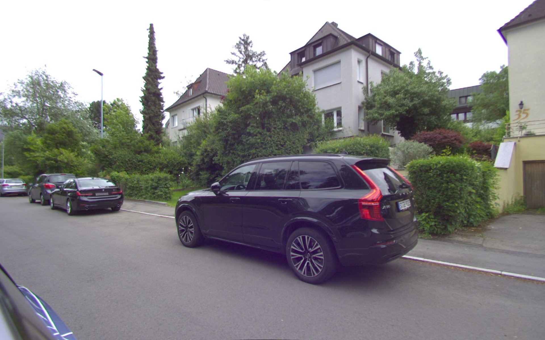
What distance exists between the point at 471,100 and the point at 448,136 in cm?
3249

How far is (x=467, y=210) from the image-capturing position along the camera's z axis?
18.9 ft

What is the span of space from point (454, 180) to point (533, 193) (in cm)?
999

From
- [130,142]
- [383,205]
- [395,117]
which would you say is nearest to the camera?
[383,205]

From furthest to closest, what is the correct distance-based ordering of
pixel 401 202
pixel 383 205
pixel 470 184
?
pixel 470 184, pixel 401 202, pixel 383 205

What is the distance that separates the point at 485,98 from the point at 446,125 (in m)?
30.8

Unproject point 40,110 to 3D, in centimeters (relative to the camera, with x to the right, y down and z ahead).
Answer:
(-2381, -593, 2964)

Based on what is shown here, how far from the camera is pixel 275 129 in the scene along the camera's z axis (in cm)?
1282

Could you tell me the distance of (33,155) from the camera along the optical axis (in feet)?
86.1

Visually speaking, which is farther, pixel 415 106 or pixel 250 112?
pixel 415 106

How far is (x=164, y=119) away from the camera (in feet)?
101

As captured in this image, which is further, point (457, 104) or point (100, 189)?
point (457, 104)

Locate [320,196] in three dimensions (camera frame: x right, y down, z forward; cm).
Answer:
(68, 35, 369)

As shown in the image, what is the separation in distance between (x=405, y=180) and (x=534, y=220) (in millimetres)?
7538

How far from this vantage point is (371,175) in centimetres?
352

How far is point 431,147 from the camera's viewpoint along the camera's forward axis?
39.3ft

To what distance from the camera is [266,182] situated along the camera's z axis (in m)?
6.48

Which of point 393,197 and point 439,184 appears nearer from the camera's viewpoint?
point 393,197

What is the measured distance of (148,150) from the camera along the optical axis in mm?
19624

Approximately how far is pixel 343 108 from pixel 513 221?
36.3ft

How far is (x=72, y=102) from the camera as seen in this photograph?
31145mm

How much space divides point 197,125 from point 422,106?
52.7 feet

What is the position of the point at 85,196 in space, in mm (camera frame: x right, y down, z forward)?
(-6792, 1005, 10514)
